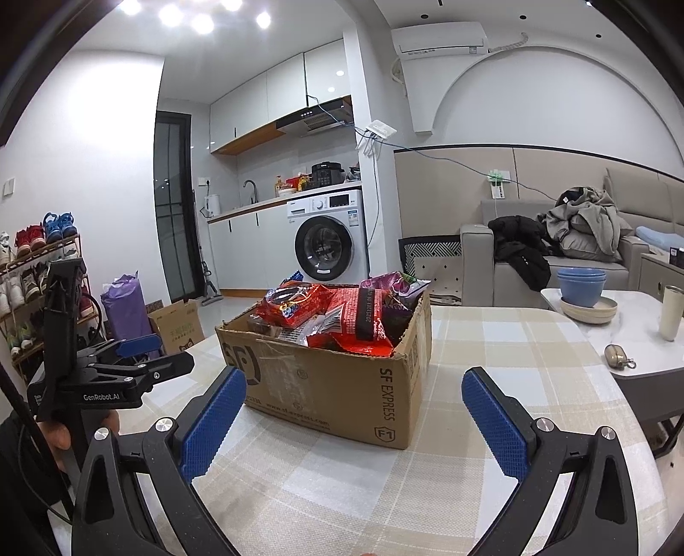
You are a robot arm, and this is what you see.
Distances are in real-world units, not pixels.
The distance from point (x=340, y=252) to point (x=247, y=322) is 6.5 ft.
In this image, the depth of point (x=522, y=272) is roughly 4.9 ft.
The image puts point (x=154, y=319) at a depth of 4.4 ft.
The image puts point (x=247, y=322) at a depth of 1.1 ft.
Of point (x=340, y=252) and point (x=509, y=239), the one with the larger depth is point (x=340, y=252).
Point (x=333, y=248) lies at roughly 7.8 ft from the camera.
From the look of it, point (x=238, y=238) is 9.0 ft from the camera.
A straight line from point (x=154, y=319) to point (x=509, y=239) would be 8.2 ft long.
